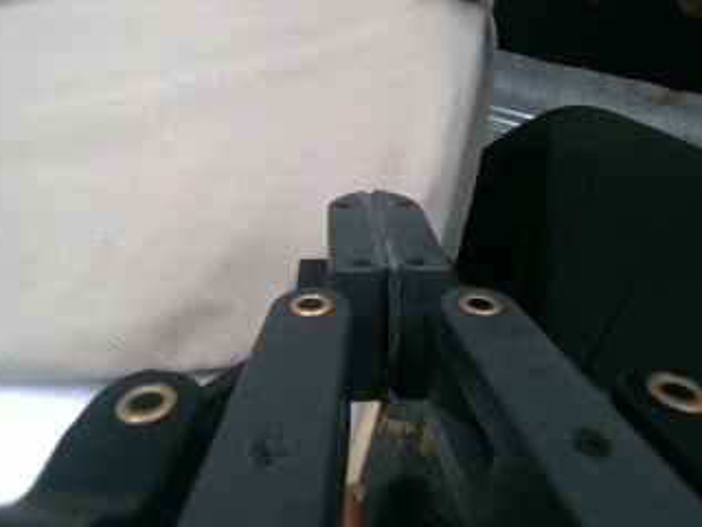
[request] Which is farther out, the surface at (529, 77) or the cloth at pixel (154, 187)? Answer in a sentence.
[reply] Comparing how far the surface at (529, 77) and the cloth at pixel (154, 187) are from the camera, the farther is the surface at (529, 77).
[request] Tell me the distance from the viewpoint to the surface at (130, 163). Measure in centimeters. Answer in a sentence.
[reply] In this image, the depth of the surface at (130, 163) is roughly 13.4 cm.
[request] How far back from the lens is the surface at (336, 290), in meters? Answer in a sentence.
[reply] The camera sees the surface at (336, 290) at a depth of 0.083 m.
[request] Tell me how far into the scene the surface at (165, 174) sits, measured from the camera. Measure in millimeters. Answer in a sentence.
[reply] The distance between the lens and the surface at (165, 174) is 132 mm.
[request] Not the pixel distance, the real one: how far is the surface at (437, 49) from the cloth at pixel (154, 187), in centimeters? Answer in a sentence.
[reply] A straight line from the surface at (437, 49) to the cloth at pixel (154, 187) would be 10.1 cm long.
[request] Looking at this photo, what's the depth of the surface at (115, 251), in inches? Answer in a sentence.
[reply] Measured from the camera, the surface at (115, 251) is 4.6 in away.
